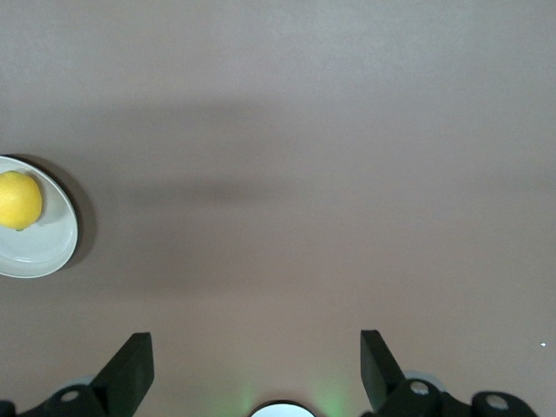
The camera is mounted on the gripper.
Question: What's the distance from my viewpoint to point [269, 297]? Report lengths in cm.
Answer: 60.7 cm.

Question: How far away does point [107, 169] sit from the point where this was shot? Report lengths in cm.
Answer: 52.7 cm.

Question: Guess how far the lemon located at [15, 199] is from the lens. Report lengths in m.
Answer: 0.493 m.

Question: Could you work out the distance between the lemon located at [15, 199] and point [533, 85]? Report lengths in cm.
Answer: 73.2 cm.

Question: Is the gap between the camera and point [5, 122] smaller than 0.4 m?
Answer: No.

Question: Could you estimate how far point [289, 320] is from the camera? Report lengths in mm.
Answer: 624 mm.

